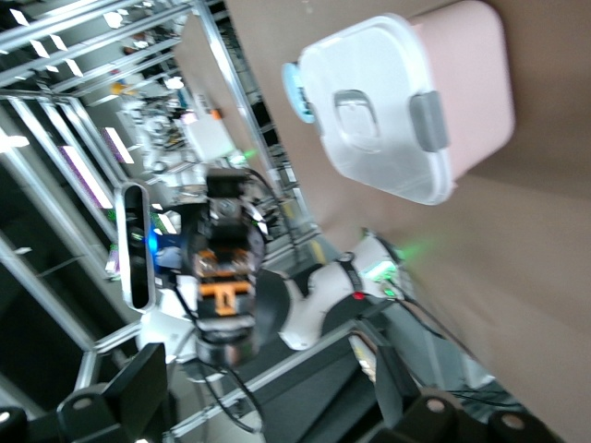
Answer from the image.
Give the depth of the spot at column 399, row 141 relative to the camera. 45.3 cm.
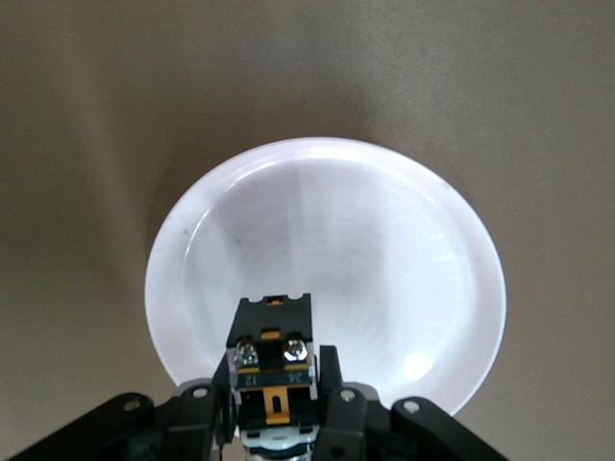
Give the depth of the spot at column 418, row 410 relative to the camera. 10.6 cm.
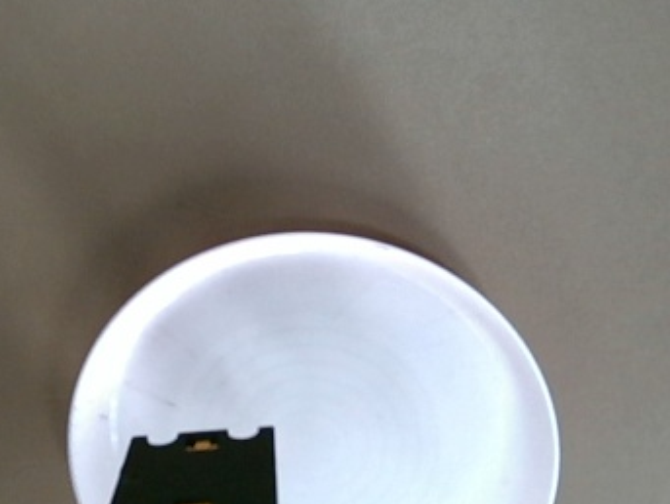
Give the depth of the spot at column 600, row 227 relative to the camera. 27.8 cm.
